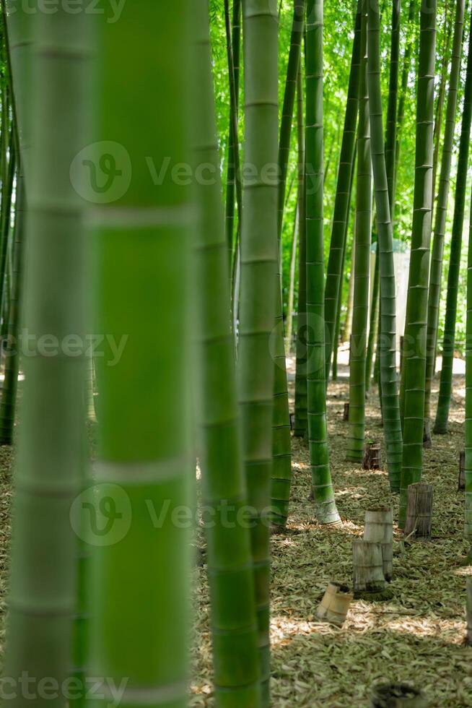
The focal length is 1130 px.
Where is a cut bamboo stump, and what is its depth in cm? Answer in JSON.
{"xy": [381, 534], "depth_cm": 485.4}
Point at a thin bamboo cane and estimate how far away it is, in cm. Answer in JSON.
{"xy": [219, 420], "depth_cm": 257.9}
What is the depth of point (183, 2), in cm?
205.5
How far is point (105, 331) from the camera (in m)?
2.07
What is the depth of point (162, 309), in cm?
207.0
